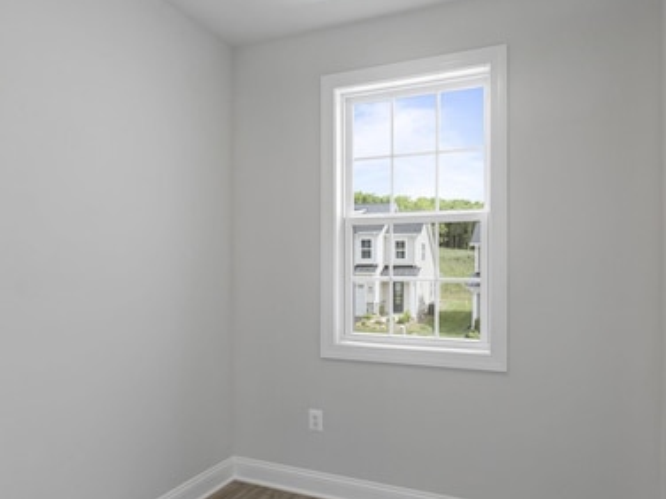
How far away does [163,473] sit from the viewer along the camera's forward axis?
2583 millimetres

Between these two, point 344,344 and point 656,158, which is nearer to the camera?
point 656,158

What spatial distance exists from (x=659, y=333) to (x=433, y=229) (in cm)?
119

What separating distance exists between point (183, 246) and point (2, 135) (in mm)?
1035

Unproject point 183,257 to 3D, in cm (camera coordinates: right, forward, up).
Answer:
(-82, 279, -5)

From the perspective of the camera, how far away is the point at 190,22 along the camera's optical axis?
291 centimetres

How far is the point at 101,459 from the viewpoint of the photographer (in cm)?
226

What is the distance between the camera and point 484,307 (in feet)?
8.41

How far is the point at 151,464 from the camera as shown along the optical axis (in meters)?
2.51

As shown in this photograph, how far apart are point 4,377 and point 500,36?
2.67 metres

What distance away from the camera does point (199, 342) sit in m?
2.88

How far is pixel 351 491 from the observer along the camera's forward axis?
8.94 feet

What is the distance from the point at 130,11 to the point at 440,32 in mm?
1549

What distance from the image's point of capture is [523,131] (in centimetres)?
245

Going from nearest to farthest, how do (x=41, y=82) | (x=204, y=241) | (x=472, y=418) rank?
(x=41, y=82), (x=472, y=418), (x=204, y=241)

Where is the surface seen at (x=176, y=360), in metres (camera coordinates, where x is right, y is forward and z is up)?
(-0.85, 2.71, -0.61)

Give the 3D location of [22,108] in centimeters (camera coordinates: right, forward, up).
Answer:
(-120, 201, 54)

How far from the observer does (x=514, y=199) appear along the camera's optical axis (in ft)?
8.05

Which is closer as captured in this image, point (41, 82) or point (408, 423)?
point (41, 82)

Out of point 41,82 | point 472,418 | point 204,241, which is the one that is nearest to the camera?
point 41,82

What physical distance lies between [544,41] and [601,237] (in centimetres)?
99

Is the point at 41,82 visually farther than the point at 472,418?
No

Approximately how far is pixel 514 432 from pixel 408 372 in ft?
2.01
